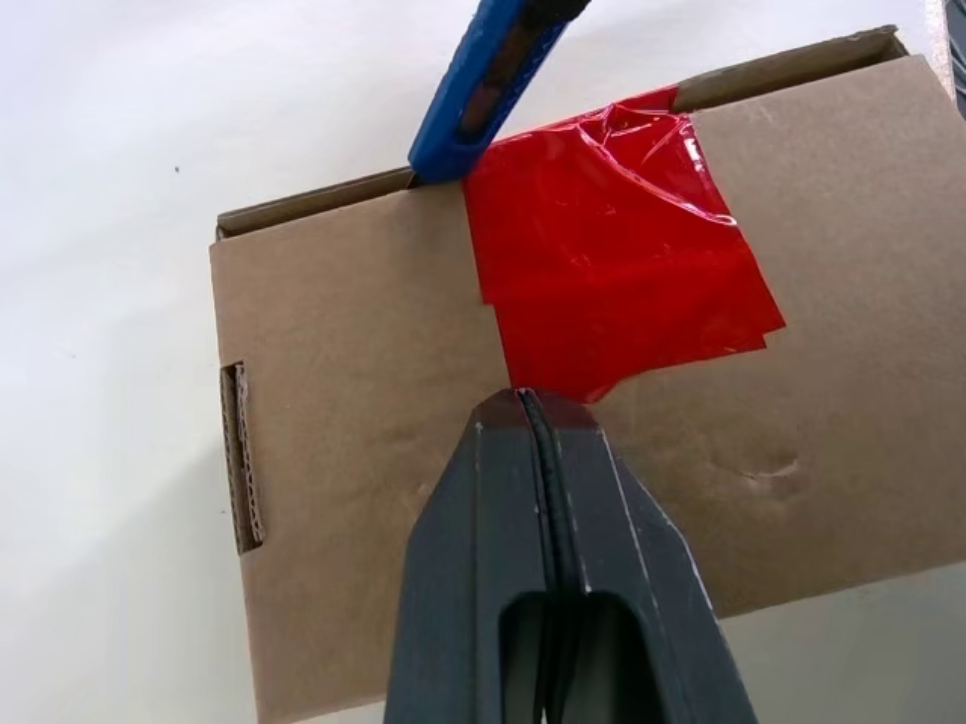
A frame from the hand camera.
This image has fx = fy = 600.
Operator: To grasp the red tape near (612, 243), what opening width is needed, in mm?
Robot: 49 mm
